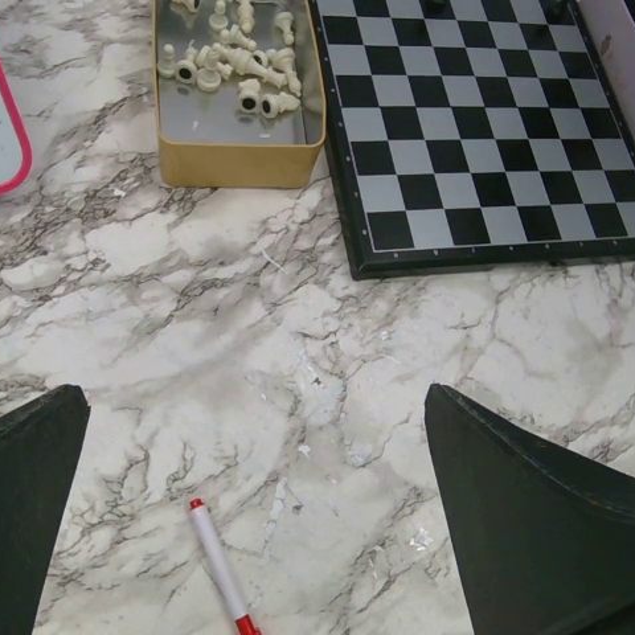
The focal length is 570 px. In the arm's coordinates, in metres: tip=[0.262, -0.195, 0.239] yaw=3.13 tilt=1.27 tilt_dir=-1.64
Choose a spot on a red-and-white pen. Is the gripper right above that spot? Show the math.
Red-and-white pen: at (204, 525)
Where the gripper would land: (203, 493)
Gap right in the image ≈ 0.001 m
Gap up in the image ≈ -0.020 m
Image right, in the arm's axes = (cos(yaw), sin(yaw)) = (cos(3.13), sin(3.13)) = (-1.000, 0.012)
Image up, in the arm's axes = (-sin(yaw), cos(yaw)) = (-0.012, -1.000)
Move = gap right × image right + gap up × image up = 0.001 × (-1.000, 0.012) + (-0.020) × (-0.012, -1.000) = (-0.001, 0.020) m
Goal = tip + move = (0.262, -0.195) + (-0.001, 0.020) = (0.261, -0.175) m
Length of the move = √((-0.001)² + 0.020²) = 0.02002 m
Lined up (within 0.02 m)? 0.02002 ≥ 0.02, so no
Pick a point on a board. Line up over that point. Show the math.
Board: at (488, 172)
Where the gripper would land: (203, 493)
Gap right in the image ≈ 0.214 m
Gap up in the image ≈ 0.246 m
Image right, in the arm's axes = (cos(yaw), sin(yaw)) = (cos(3.13), sin(3.13)) = (-1.000, 0.012)
Image up, in the arm's axes = (-sin(yaw), cos(yaw)) = (-0.012, -1.000)
Move = gap right × image right + gap up × image up = 0.214 × (-1.000, 0.012) + 0.246 × (-0.012, -1.000) = (-0.217, -0.243) m
Goal = tip + move = (0.262, -0.195) + (-0.217, -0.243) = (0.045, -0.438) m
Length of the move = √((-0.217)² + (-0.243)²) = 0.326 m
Lined up before the move (within 0.02 m)? 0.326 ≥ 0.02, so no
